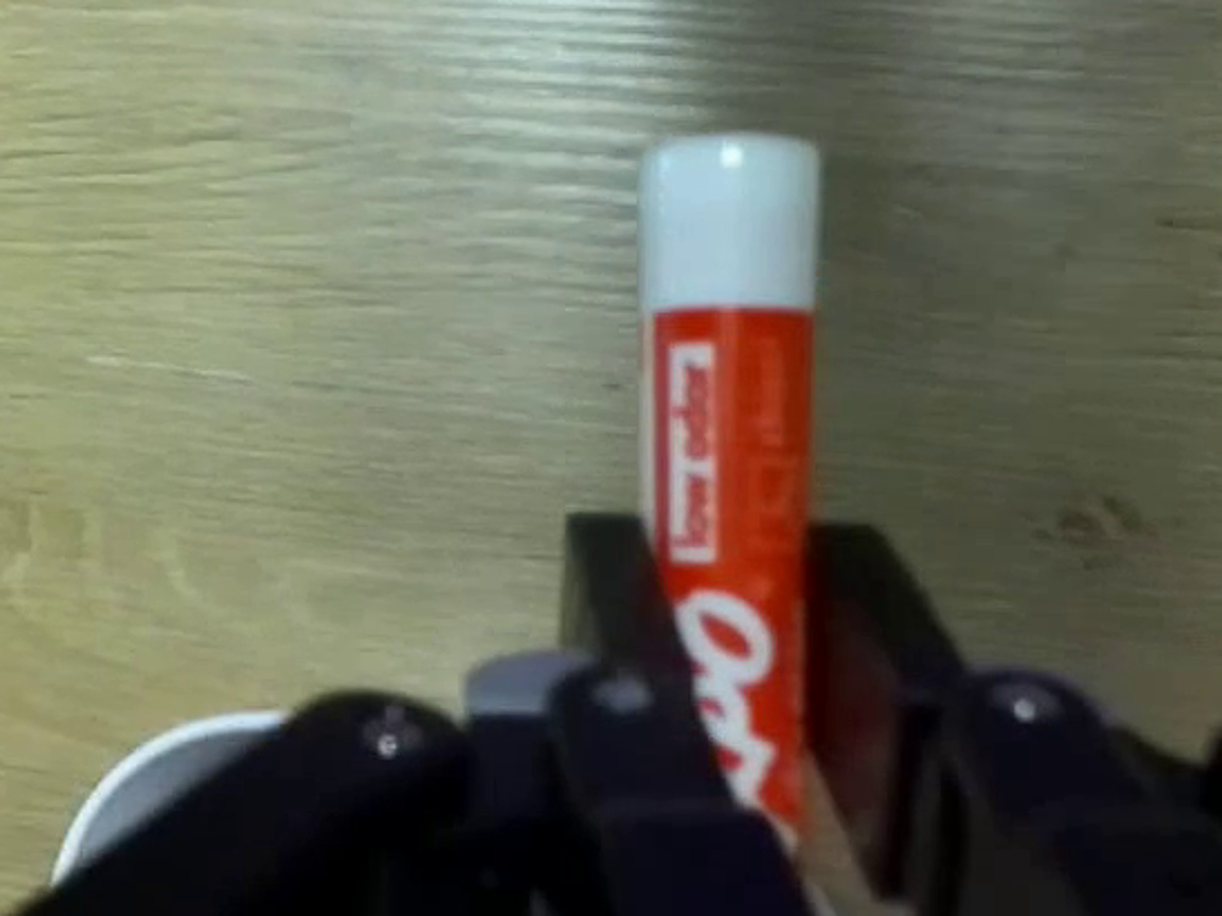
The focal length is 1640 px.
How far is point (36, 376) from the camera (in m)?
0.424
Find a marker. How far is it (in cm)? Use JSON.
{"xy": [733, 407], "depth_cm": 16.5}
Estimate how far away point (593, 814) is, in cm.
11.2
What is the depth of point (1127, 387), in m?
0.380
